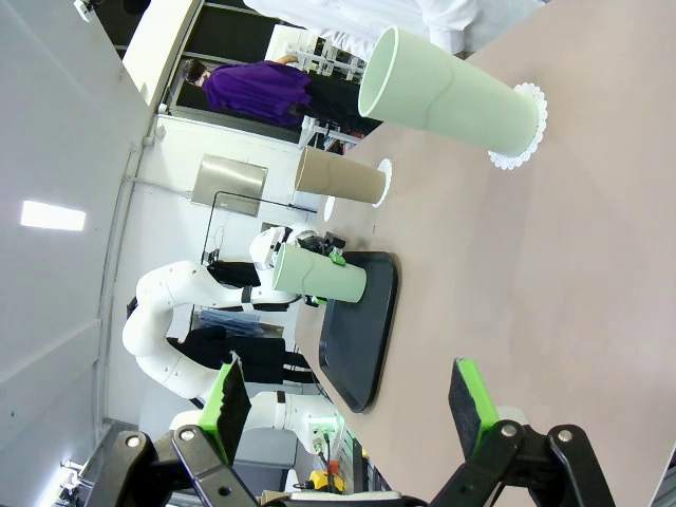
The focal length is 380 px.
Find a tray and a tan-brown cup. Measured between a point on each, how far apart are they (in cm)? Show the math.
Tray: at (364, 327), depth ≈ 64.7 cm
Tan-brown cup: at (338, 176), depth ≈ 66.0 cm
Offset across the image ≈ 26.6 cm
Depth offset = 66.0 - 64.7 = 1.3 cm
Total distance = √(offset across the image² + depth offset²) = √(26.6² + 1.3²) = 26.6 cm
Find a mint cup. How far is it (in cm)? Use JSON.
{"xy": [449, 95], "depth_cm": 28.5}
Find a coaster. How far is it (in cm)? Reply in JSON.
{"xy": [386, 166], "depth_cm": 70.3}
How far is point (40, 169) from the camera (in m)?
2.122
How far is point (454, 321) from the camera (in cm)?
40.3
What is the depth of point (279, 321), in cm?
447.4
